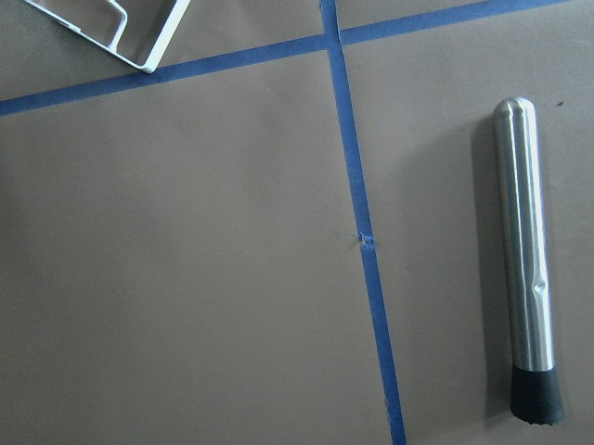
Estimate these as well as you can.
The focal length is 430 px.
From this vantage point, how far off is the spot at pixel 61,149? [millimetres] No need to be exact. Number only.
298
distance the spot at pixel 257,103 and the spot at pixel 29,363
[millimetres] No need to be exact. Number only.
254
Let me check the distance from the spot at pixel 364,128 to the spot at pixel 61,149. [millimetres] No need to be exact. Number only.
208
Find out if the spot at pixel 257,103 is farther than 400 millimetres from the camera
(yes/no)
no
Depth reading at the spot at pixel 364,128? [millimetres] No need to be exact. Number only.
285
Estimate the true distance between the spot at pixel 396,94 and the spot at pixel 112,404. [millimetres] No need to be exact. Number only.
299
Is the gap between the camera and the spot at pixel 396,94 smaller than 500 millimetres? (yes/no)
yes
